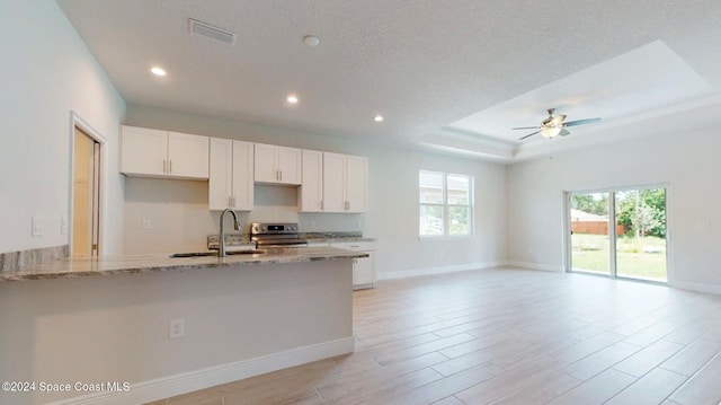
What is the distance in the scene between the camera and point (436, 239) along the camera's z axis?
6.84 metres

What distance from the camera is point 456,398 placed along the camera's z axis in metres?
2.08

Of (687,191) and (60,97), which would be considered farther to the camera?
(687,191)

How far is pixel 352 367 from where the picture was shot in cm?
252

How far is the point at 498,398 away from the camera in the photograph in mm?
2072

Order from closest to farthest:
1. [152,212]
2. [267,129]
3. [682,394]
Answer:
[682,394] → [152,212] → [267,129]

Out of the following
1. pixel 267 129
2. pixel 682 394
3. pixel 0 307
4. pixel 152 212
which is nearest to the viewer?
pixel 0 307

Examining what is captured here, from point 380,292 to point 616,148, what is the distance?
17.5 feet

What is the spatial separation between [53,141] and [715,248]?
27.1 ft

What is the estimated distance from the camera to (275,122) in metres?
4.80

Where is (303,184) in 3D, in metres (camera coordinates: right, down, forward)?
(-0.92, -0.29, 5.02)

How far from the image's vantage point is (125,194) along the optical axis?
4055mm

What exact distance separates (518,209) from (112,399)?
8172mm

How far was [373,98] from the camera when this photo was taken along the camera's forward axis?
3850 mm

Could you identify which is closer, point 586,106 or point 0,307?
point 0,307

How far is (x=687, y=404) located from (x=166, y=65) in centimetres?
492

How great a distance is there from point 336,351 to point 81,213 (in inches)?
115

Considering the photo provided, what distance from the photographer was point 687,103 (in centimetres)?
466

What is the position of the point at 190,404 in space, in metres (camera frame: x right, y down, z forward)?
(-1.11, 1.31, 2.02)

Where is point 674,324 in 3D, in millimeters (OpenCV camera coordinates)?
(3499, 1357, 3449)

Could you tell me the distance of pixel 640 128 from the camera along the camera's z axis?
5309 millimetres

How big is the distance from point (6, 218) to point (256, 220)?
3.17 meters

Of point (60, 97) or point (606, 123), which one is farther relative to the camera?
point (606, 123)
